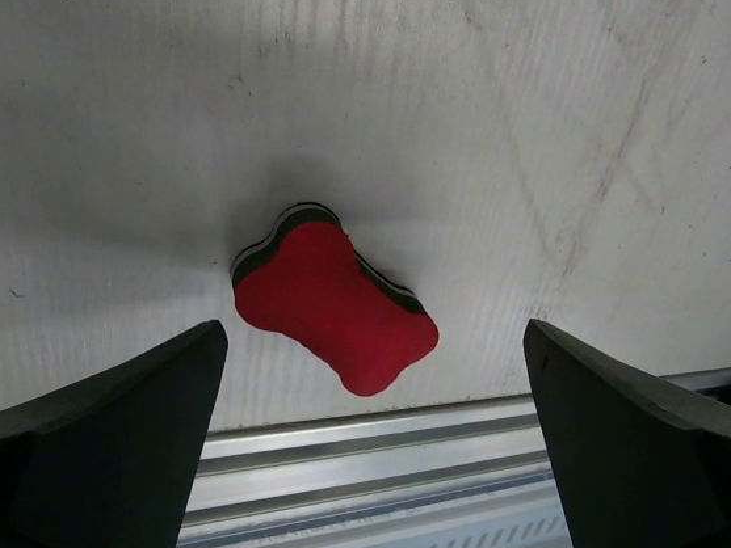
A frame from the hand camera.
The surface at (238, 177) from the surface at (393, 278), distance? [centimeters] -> approximately 6.7 centimeters
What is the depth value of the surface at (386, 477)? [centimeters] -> approximately 24.5 centimeters
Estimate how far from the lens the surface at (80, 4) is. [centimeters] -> approximately 11.8 centimeters
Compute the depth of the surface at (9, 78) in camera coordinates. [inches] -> approximately 4.8 inches
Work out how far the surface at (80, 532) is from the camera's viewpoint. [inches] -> approximately 3.2 inches
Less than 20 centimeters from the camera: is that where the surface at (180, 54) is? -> yes
